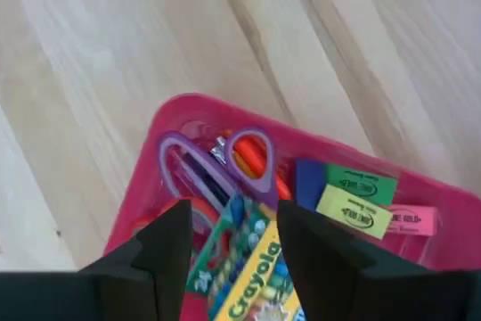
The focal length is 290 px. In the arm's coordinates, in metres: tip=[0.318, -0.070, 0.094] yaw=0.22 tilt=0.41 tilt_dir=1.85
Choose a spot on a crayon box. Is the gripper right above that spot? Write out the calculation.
Crayon box: at (248, 267)
Spot straight below the gripper: (229, 200)
Offset right in the image ~ 0.009 m
Offset up in the image ~ -0.034 m
Image right, in the arm's axes = (cos(yaw), sin(yaw)) = (cos(0.22), sin(0.22)) = (0.976, 0.218)
Image up, in the arm's axes = (-sin(yaw), cos(yaw)) = (-0.218, 0.976)
Move = offset right * image right + offset up * image up = 0.009 * (0.976, 0.218) + (-0.034) * (-0.218, 0.976) = (0.016, -0.031) m
Target = tip + move = (0.318, -0.070) + (0.016, -0.031) = (0.334, -0.101) m
Distance to move = sqrt(0.016**2 + (-0.031)**2) = 0.035 m
Lined up (within 0.02 m)? 0.035 >= 0.02, so no
